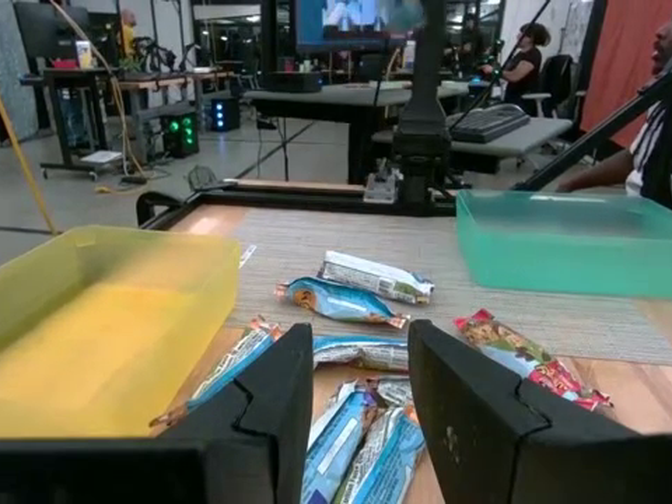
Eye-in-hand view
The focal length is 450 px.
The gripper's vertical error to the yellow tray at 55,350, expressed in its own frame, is 15.6 cm down.
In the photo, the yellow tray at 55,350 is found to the left of the gripper.
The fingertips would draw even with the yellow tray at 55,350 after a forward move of 24.4 cm.
